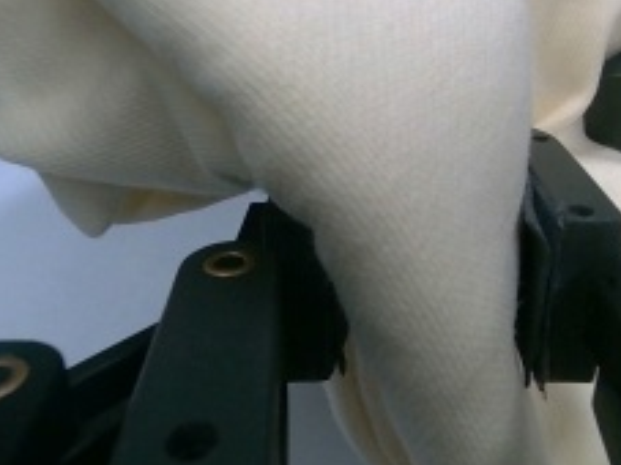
distance from the point at (326,411) to the point at (425,384)? Give it in millimetres.
=> 77 mm
Is the gap between the camera and the point at (458,236) smaller than 100 mm?
=> yes
So how far away from us is the point at (376,160) in this picture? Give it in millimetres.
=> 66 mm
